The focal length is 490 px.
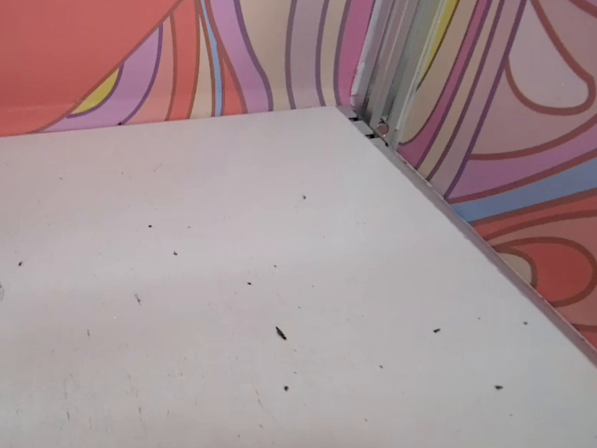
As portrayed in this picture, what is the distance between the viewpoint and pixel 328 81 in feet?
1.580

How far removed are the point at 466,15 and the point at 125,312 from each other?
13.21 inches

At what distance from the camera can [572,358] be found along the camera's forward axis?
272 mm

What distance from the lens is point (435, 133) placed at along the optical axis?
0.464 meters

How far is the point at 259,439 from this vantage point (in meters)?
0.195

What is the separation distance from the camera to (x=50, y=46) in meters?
0.353

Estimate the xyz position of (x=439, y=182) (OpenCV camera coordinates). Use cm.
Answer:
(10.9, -3.0, 46.5)

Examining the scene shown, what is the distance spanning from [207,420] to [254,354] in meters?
0.041

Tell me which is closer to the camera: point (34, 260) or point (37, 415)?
point (37, 415)

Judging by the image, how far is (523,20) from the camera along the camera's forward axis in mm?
384

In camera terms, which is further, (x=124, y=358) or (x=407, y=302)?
(x=407, y=302)

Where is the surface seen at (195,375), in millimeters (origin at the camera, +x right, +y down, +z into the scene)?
(-46, 64, 210)

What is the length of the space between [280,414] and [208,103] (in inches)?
11.84

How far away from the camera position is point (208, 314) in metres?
0.240

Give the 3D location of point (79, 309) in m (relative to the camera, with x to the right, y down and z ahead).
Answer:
(-0.109, 0.040, 0.223)

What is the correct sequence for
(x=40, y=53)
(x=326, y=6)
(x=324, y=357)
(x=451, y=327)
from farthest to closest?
1. (x=326, y=6)
2. (x=40, y=53)
3. (x=451, y=327)
4. (x=324, y=357)

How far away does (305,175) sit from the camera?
0.360 meters

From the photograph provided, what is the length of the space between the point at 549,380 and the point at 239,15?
0.315m

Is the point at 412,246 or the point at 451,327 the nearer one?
the point at 451,327

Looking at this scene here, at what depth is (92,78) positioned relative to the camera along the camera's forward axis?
380 millimetres

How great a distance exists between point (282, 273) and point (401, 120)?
0.261 meters

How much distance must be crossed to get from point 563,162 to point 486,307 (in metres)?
0.124

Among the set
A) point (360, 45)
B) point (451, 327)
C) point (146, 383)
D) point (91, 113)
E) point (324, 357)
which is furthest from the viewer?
point (360, 45)
